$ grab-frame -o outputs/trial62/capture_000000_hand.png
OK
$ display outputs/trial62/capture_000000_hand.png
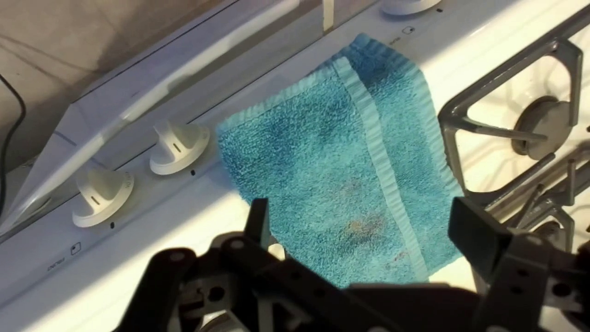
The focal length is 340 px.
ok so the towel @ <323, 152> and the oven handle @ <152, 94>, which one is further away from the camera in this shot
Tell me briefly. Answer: The oven handle lies farther out.
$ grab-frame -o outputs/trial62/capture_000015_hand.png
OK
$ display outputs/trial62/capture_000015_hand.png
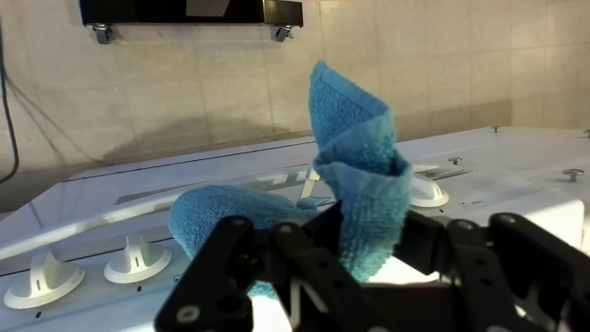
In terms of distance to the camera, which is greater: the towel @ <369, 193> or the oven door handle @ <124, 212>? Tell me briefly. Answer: The oven door handle, by depth.
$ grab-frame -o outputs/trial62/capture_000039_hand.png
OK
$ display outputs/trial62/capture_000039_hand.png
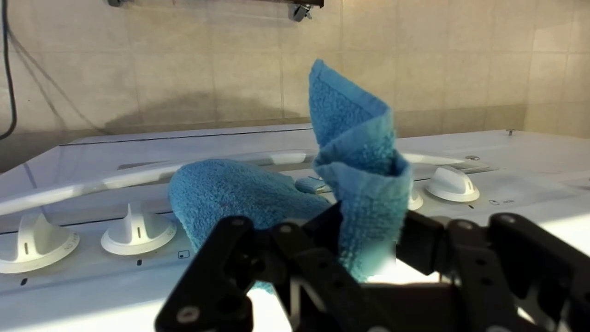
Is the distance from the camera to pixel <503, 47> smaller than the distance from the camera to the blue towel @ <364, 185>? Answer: No
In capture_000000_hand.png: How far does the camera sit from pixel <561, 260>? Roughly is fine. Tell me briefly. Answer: About 10 centimetres from the camera.
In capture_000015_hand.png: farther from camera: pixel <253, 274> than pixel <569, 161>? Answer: No
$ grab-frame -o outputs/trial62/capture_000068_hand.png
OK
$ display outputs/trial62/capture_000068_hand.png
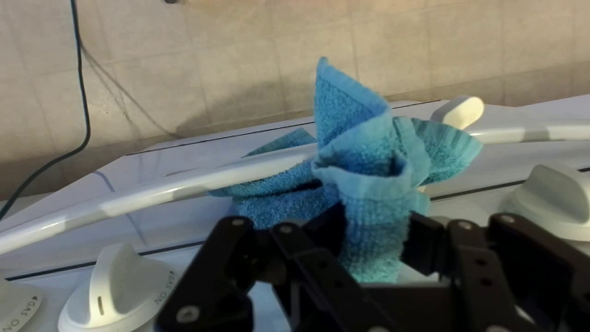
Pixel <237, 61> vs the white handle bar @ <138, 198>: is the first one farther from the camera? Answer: Yes
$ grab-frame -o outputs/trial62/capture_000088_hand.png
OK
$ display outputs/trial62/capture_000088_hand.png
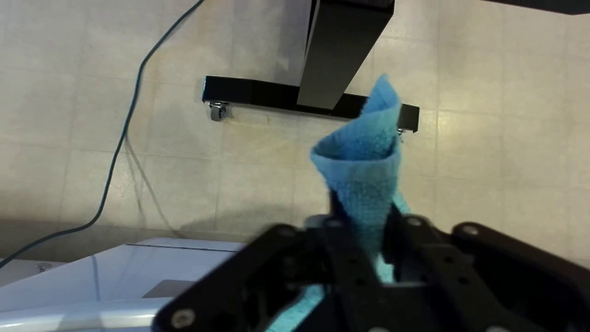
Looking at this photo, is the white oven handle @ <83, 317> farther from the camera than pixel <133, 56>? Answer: No
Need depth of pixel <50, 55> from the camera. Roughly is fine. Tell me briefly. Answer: It's roughly 107 centimetres from the lens.
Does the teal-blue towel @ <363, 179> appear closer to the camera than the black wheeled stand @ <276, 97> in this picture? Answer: Yes
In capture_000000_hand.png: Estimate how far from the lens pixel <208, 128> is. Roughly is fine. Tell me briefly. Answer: The depth is 31 centimetres.
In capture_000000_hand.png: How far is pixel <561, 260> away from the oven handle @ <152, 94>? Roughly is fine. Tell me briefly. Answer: Straight line: 35 centimetres.
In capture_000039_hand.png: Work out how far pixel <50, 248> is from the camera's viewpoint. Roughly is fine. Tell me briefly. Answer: Somewhere near 26 centimetres.
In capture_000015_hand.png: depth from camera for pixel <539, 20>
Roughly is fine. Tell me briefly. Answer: About 154 centimetres from the camera.
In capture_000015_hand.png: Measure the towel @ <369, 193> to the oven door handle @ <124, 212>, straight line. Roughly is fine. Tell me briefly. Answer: I get 34 centimetres.
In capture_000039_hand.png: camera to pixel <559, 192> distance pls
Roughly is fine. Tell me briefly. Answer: Maybe 40 centimetres.
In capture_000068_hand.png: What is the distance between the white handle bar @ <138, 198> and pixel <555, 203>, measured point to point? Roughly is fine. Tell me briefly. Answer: Around 27 centimetres, point to point.
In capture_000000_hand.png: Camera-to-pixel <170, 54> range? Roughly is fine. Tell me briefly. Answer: Estimated at 72 centimetres.
